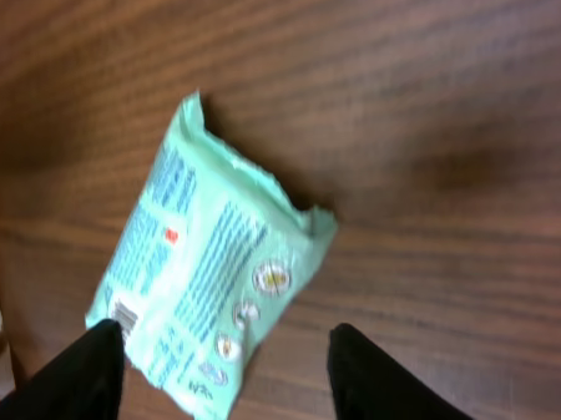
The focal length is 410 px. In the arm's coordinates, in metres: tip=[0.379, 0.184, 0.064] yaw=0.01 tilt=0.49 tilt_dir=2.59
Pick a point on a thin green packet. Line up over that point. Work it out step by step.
Thin green packet: at (221, 252)
Going straight down, the gripper lands at: (282, 279)
Gap right in the picture ≈ -0.022 m
Gap up in the picture ≈ 0.006 m
Picture right, in the arm's axes = (cos(yaw), sin(yaw)) = (cos(0.01), sin(0.01)) = (1.000, 0.010)
Picture up, in the arm's axes = (-sin(yaw), cos(yaw)) = (-0.010, 1.000)
Move = gap right × picture right + gap up × picture up = -0.022 × (1.000, 0.010) + 0.006 × (-0.010, 1.000) = (-0.022, 0.006) m
Goal = tip + move = (0.379, 0.184) + (-0.022, 0.006) = (0.357, 0.190) m
Length of the move = √((-0.022)² + 0.006²) = 0.023 m
Lined up to begin with (within 0.02 m)? 0.023 ≥ 0.02, so no
